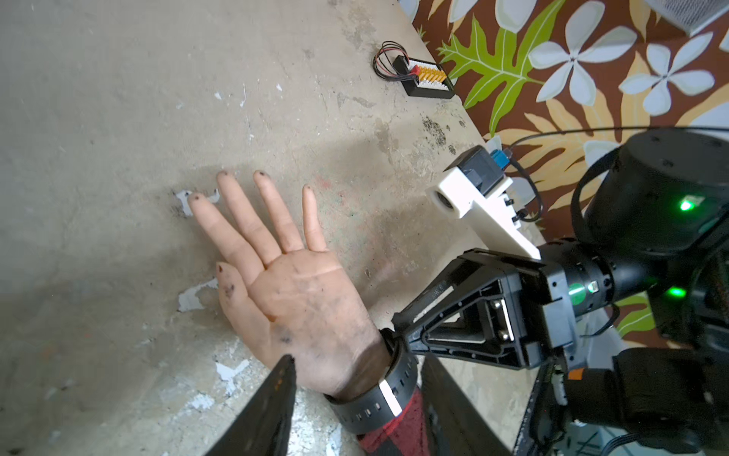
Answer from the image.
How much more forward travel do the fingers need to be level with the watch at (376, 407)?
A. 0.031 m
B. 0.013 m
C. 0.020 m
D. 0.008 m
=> A
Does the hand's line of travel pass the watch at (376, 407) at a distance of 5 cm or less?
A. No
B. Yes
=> A
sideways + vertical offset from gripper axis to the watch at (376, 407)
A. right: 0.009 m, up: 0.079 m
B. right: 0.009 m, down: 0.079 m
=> B
